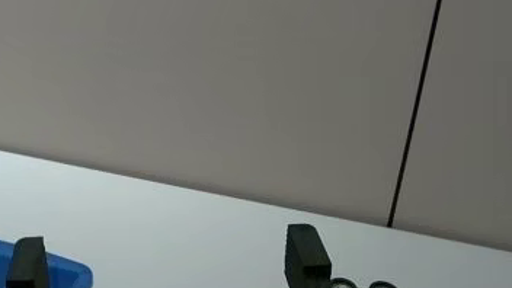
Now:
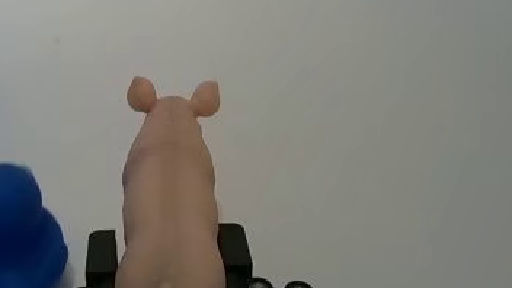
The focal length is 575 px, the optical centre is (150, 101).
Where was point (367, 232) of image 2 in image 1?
out of view
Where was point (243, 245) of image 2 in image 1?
out of view
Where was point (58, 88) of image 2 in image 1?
out of view
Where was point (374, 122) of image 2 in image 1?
out of view
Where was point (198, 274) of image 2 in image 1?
out of view
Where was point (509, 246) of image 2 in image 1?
out of view
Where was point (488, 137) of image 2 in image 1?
out of view
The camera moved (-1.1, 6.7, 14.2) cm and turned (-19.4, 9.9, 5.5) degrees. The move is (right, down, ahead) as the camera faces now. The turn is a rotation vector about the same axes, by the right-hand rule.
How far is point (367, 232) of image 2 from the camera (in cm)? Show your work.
Match in image 1: out of view, so can't triangulate
Depth: about 23.8 cm
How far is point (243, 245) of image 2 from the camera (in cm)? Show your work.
Match in image 1: out of view, so can't triangulate
Depth: about 16.1 cm
